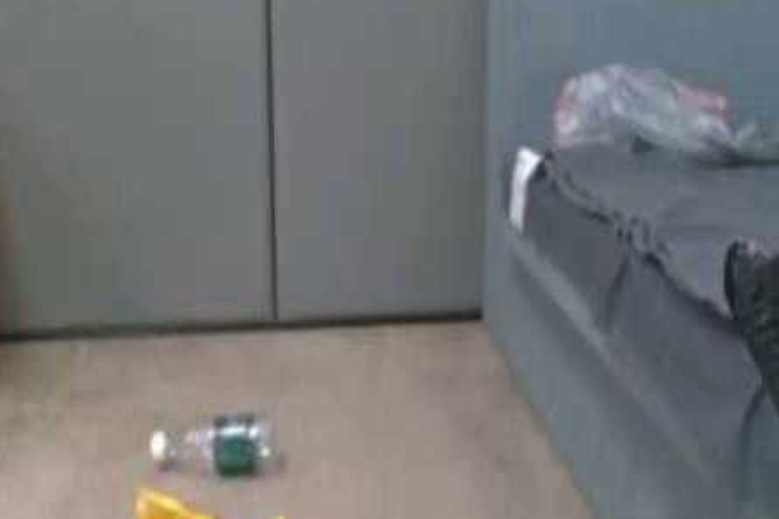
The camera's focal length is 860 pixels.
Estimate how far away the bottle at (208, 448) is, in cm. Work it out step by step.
Actual span ≈ 16.9 cm
Edges: (153, 456), (272, 441)
Apparent span = √((272 − 153)² + (456 − 441)²) = 120 px
Depth = focal length × actual span / apparent span = 860 × 16.9 / 120 = 121.1 cm
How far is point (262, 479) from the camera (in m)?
1.190
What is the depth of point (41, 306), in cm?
164.0
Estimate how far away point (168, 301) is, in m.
1.645
